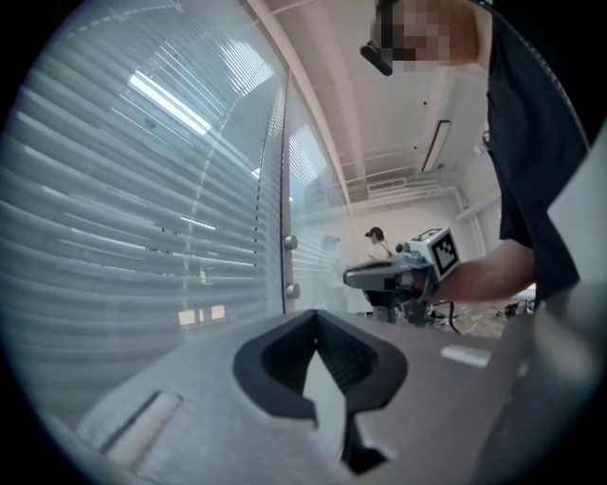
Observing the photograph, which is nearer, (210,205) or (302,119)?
(210,205)

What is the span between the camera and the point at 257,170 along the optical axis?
0.894 ft

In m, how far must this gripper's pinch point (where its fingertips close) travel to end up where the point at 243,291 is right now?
0.141

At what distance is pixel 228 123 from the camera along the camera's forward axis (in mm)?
201

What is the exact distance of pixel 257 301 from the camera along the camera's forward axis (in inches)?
8.71

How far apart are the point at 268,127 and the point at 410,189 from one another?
373.0 cm

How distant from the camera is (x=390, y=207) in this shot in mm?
3486

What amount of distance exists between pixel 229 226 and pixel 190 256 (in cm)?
7.5

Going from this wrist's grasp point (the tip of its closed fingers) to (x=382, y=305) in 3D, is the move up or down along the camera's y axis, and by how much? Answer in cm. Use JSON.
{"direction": "down", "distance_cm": 6.6}

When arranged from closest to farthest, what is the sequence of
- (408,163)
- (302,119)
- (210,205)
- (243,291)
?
(210,205) < (243,291) < (302,119) < (408,163)

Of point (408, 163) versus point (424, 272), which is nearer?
point (424, 272)

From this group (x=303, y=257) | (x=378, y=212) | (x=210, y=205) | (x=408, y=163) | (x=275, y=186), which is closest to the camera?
(x=210, y=205)

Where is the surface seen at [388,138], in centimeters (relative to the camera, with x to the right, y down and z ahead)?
(158.8, -198.8, 221.1)

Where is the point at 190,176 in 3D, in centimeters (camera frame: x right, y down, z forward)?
(-14.8, -8.2, 14.3)

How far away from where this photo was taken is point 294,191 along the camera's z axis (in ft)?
1.421

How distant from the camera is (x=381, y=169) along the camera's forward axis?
3.013 m

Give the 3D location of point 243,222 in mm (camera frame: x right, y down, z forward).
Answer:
(-105, -31, 225)

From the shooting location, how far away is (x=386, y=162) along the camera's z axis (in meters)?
2.800

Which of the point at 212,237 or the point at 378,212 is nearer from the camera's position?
the point at 212,237

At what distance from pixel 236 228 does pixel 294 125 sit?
604 mm

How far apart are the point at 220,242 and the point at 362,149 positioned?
327.8cm

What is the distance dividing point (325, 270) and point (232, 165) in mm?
530

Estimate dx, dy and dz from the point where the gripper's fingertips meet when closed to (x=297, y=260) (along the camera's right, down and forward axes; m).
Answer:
(-0.033, -0.001, 0.268)

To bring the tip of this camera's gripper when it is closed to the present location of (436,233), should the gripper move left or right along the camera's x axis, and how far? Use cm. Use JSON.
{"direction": "right", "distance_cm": 20.4}

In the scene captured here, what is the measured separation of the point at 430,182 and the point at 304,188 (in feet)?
12.720

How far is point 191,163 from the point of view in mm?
143

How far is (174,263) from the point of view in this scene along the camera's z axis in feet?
0.388
